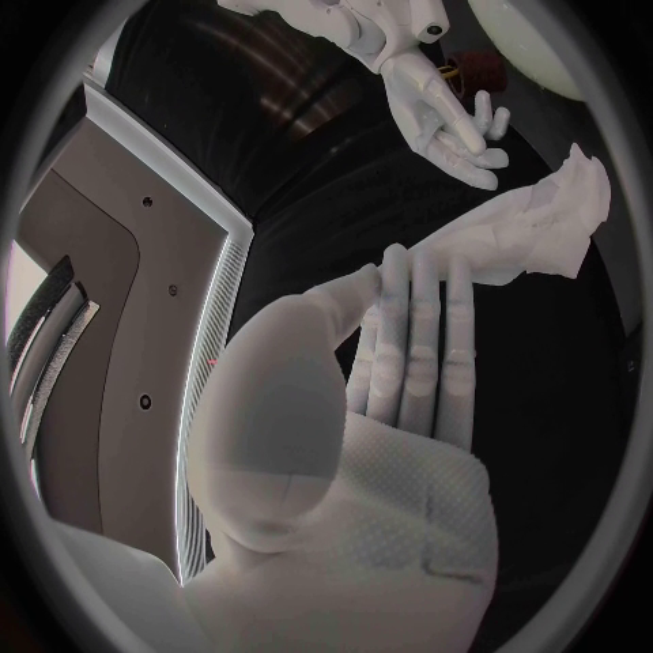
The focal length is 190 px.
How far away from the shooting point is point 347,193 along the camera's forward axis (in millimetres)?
889

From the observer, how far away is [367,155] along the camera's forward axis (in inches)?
33.78

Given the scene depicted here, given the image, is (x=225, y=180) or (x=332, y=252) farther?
(x=225, y=180)

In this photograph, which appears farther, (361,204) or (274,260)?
(274,260)

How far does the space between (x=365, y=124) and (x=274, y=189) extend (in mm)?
768

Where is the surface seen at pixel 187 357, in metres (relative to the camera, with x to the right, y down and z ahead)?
(-0.925, 0.153, 0.989)

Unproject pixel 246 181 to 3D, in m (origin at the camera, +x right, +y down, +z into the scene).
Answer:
(-0.625, -0.895, 1.160)

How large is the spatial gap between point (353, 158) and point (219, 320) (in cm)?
123.3

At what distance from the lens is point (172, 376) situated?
2.937ft

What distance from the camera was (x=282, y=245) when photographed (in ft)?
3.659

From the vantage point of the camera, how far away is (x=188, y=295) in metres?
1.013

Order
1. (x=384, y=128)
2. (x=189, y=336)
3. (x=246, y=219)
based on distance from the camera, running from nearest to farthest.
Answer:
(x=384, y=128), (x=189, y=336), (x=246, y=219)

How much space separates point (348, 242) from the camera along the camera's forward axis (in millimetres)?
793

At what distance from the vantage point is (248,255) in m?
1.411

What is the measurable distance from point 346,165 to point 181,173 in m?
1.179

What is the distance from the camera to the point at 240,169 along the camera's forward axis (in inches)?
42.06

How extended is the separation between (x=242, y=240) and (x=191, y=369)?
919 millimetres

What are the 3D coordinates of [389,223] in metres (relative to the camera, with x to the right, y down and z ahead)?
(0.252, -0.345, 0.692)

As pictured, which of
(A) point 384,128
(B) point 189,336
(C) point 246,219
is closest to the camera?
(A) point 384,128

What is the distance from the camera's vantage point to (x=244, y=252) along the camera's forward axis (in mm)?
1398

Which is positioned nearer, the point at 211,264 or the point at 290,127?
the point at 290,127

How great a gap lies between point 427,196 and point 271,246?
0.994 meters

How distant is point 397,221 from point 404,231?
5.9 centimetres
